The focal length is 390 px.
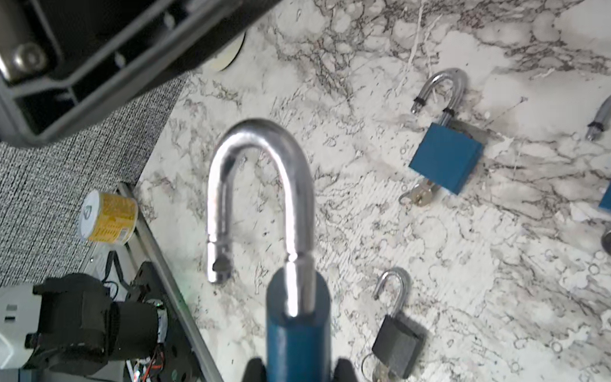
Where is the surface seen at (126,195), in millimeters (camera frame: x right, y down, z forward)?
(-317, 5, 693)

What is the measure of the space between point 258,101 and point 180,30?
0.410m

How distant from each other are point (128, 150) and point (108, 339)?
0.364 m

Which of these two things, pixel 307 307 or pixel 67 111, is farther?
pixel 67 111

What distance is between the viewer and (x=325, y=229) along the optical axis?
367 millimetres

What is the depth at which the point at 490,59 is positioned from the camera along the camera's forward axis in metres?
0.293

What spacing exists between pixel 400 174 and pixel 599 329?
16.0 cm

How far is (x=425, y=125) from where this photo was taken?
1.048ft

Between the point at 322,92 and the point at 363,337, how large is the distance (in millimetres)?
231

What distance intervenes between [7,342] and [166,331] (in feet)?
0.514

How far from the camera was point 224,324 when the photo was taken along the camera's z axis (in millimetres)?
433

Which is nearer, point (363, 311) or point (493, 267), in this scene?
point (493, 267)

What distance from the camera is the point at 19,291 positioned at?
1.300 ft

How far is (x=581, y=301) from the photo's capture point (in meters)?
0.227

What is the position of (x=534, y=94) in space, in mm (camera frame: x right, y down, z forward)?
(160, -64, 266)

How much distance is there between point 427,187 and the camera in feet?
0.968

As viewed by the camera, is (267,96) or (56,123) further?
(267,96)

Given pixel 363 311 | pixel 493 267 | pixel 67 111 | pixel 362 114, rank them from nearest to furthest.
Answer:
pixel 67 111
pixel 493 267
pixel 363 311
pixel 362 114

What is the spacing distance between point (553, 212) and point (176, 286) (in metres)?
0.435

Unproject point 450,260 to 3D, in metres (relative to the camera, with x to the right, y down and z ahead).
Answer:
(0.104, 0.046, 0.283)

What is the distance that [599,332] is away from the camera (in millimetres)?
219

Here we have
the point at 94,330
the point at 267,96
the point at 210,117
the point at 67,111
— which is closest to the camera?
the point at 67,111

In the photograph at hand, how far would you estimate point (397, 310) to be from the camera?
0.297 m
